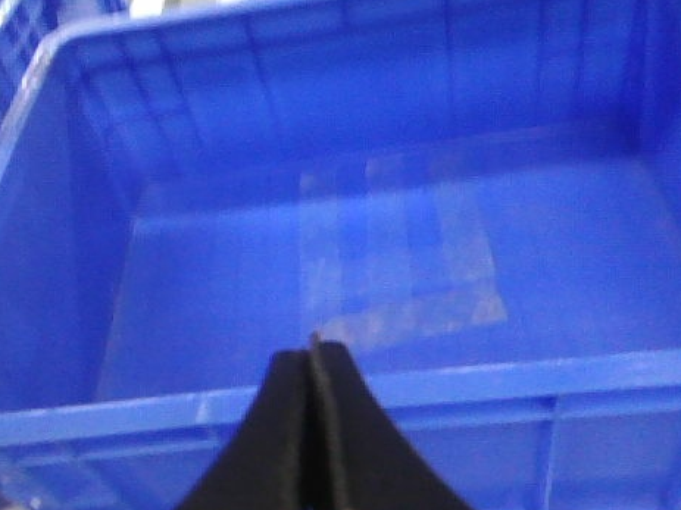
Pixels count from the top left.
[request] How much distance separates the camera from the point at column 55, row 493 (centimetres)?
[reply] roughly 34.4 centimetres
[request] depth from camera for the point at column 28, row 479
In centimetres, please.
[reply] roughly 33.3 centimetres
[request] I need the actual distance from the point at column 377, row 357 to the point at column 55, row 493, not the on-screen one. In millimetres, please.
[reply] roughly 222 millimetres
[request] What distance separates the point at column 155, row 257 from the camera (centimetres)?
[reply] roughly 56.6 centimetres
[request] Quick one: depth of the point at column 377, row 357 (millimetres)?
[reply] roughly 493 millimetres
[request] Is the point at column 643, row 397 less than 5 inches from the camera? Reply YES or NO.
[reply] NO
